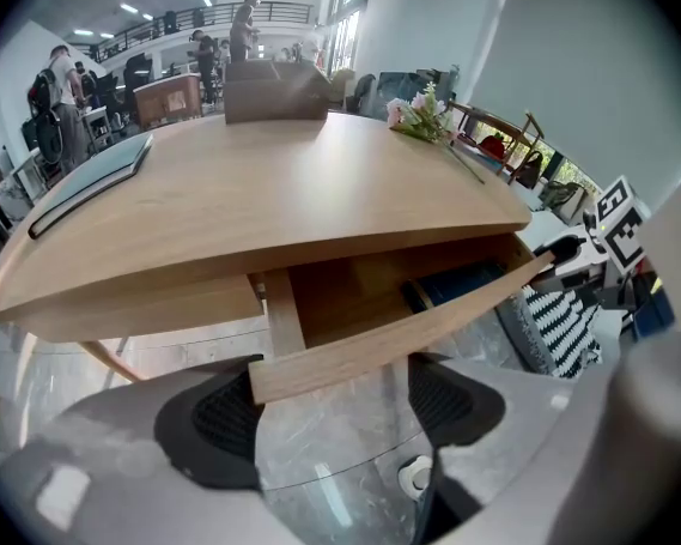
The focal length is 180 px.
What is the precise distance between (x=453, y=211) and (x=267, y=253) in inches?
5.14

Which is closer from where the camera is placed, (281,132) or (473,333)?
(281,132)

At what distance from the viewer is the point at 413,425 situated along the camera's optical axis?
367 millimetres

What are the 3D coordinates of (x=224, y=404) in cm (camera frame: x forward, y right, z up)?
(4.8, -4.0, -4.6)

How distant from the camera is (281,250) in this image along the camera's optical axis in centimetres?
7.4

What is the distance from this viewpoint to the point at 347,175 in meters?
0.124

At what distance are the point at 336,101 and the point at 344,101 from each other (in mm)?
253

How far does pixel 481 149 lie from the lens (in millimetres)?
966

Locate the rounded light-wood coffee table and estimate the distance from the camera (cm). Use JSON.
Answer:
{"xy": [268, 192], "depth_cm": 9.5}

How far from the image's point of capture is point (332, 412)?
0.370 meters

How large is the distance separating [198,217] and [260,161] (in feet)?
0.259

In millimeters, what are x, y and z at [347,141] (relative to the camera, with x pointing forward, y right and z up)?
(191, 10, 160)

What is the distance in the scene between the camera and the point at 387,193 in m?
0.116

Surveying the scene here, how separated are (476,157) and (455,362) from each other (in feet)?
5.118

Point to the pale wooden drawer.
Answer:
(401, 329)

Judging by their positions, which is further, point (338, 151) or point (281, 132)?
point (281, 132)

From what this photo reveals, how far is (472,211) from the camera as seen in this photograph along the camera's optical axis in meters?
0.130

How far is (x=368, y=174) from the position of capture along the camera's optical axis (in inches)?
5.21

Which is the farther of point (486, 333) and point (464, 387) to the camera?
point (486, 333)
